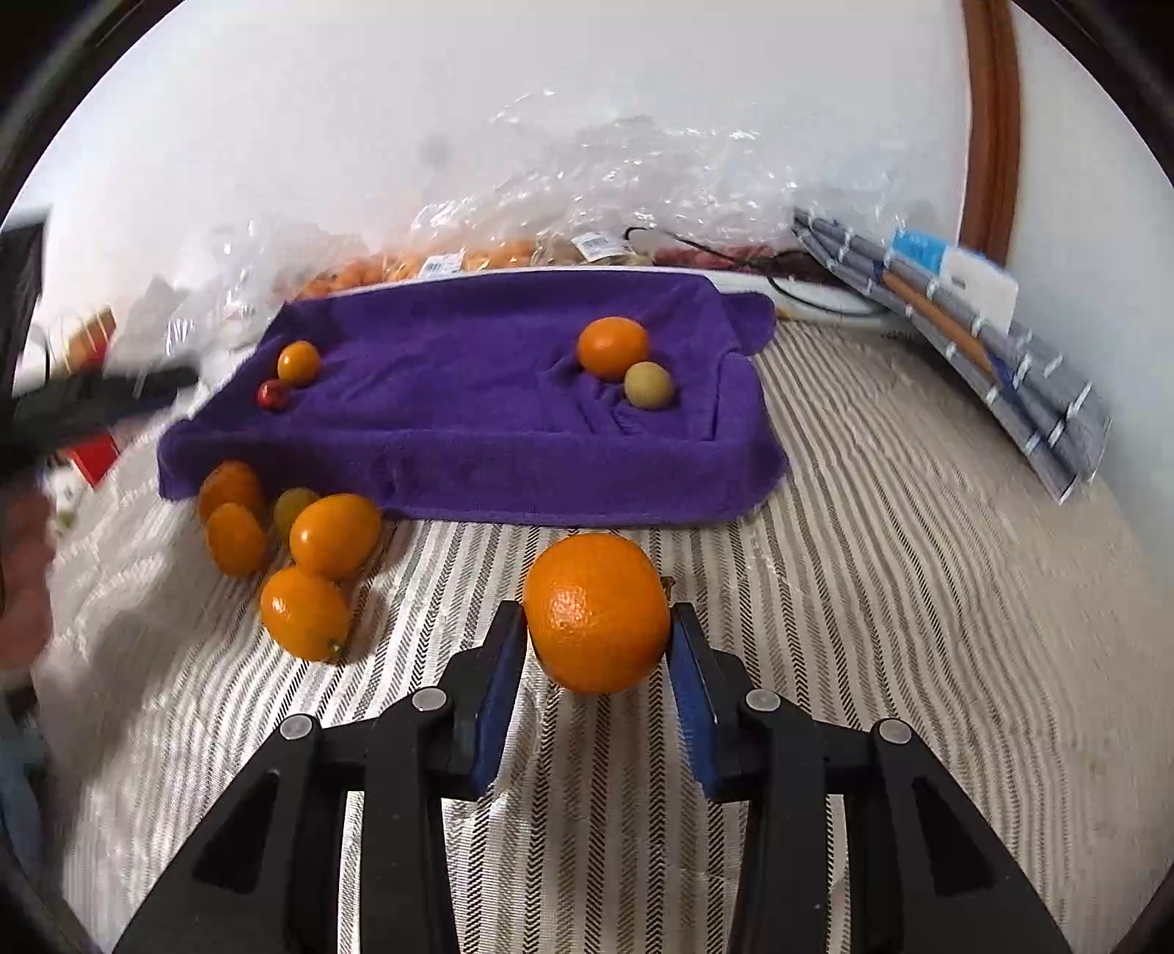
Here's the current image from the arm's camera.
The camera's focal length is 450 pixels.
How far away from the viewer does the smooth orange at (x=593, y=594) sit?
Around 10.4 cm.

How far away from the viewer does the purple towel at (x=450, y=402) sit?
Around 23.8 cm.

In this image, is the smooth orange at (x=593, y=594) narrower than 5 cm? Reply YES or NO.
YES.

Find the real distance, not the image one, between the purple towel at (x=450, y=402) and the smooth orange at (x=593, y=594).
Around 17.4 cm.

